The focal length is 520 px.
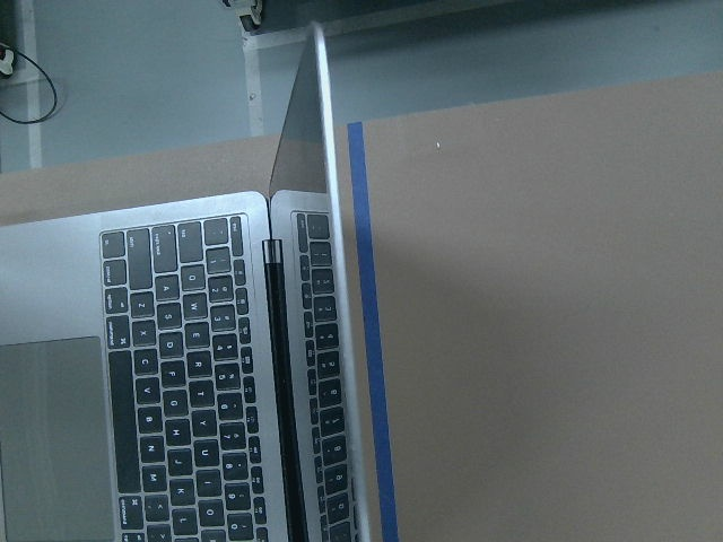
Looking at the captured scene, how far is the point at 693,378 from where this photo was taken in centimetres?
30.3

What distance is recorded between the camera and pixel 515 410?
0.32m

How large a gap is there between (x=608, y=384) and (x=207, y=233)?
0.27 m

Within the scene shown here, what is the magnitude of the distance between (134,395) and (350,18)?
115.0 cm

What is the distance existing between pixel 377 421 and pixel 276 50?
1.15m

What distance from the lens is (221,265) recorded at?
33.8 cm

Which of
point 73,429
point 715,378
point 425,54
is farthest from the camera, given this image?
point 425,54

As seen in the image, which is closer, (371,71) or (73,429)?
(73,429)

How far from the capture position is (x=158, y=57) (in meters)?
1.32

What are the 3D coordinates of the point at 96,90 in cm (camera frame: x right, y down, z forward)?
(-68.2, -47.0, 134.7)

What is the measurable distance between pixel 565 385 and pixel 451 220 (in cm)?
12.1

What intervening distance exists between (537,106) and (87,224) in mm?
306

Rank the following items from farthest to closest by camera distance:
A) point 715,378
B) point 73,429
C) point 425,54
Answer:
1. point 425,54
2. point 73,429
3. point 715,378

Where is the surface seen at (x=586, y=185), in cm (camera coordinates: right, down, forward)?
(13.7, -5.3, 31.8)

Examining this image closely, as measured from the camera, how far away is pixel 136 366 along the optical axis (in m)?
0.34

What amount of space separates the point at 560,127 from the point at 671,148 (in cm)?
6.5

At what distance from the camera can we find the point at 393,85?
1232 mm

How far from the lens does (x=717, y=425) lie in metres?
0.30

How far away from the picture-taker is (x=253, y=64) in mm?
1274

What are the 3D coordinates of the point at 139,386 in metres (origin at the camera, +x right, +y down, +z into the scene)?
(-0.145, 0.074, 0.343)

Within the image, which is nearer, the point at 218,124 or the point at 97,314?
the point at 97,314

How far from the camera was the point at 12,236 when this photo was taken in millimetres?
370
